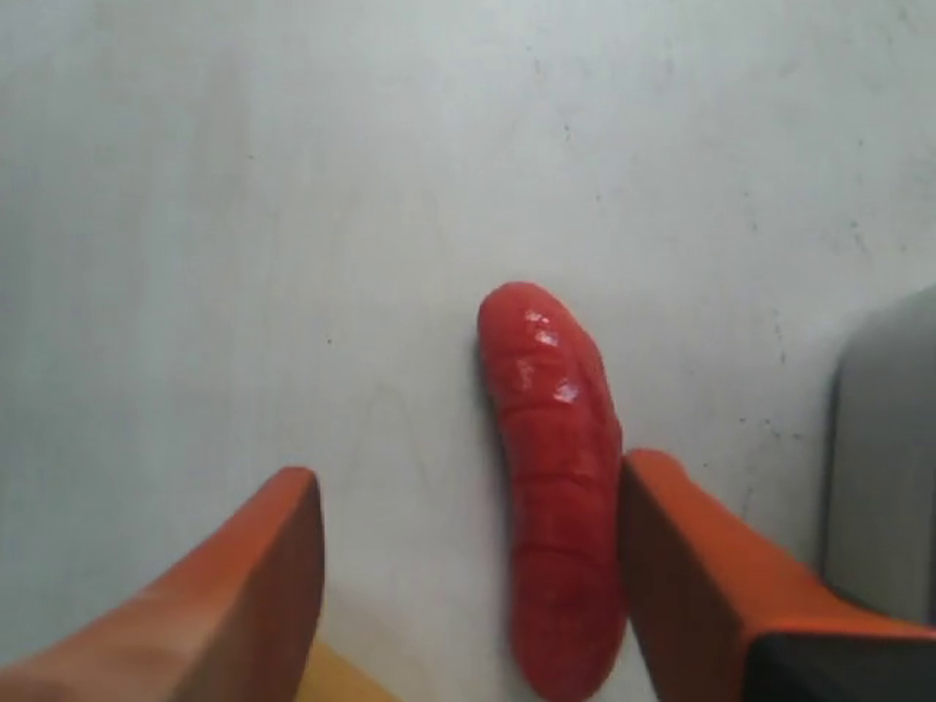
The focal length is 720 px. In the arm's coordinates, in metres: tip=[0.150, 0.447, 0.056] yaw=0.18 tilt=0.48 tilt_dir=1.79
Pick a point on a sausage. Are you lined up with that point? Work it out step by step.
Sausage: at (556, 483)
Going straight down, the gripper lands at: (471, 480)
Gap right in the picture ≈ 0.019 m
Gap up in the picture ≈ 0.002 m
Picture right, in the arm's axes = (cos(yaw), sin(yaw)) = (cos(0.18), sin(0.18)) = (0.984, 0.179)
Picture up, in the arm's axes = (-sin(yaw), cos(yaw)) = (-0.179, 0.984)
Move = gap right × picture right + gap up × picture up = 0.019 × (0.984, 0.179) + 0.002 × (-0.179, 0.984) = (0.018, 0.005) m
New position = tip + move = (0.150, 0.447) + (0.018, 0.005) = (0.168, 0.452) m
Length of the move = √(0.018² + 0.005²) = 0.019 m
Lined up (within 0.02 m)? 0.019 < 0.02, so yes
